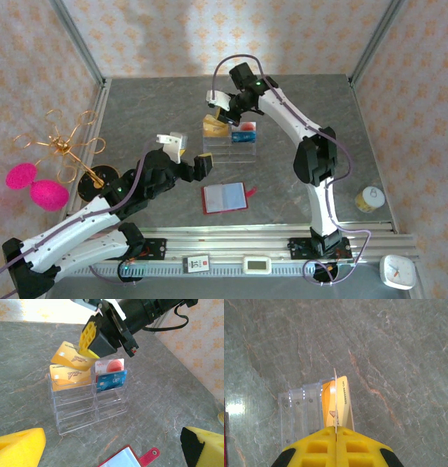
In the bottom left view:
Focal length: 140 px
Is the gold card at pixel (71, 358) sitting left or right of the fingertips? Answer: The gold card at pixel (71, 358)? left.
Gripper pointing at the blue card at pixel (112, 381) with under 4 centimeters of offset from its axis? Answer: Nope.
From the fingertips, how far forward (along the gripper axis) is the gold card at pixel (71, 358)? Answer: 19.2 centimeters along the approach axis.
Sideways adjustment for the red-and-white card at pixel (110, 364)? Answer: My estimate is 0.5 centimeters to the left.
